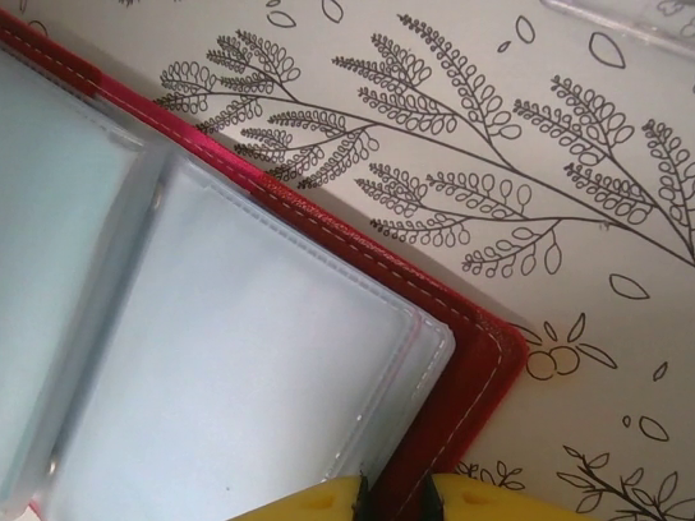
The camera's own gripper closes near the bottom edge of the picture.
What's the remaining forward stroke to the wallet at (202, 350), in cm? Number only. 1.6
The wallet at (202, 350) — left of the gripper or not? Yes
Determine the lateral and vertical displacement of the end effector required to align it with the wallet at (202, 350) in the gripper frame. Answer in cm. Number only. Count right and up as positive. [-3.9, 2.2]
